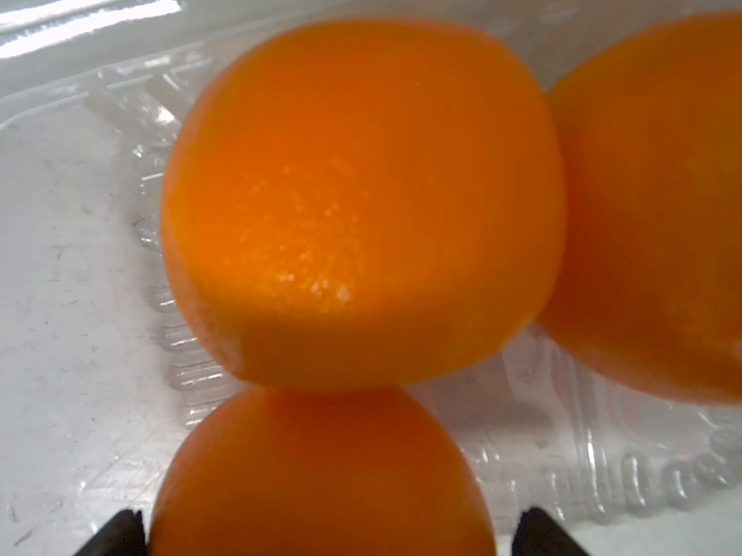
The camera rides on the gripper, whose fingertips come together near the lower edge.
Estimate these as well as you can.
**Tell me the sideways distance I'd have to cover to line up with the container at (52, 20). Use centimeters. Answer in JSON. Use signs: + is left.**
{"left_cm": 8.5}

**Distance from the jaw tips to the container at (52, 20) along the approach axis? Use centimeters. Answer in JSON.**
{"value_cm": 8.9}

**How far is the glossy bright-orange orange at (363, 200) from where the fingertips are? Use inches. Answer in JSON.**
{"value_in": 2.7}

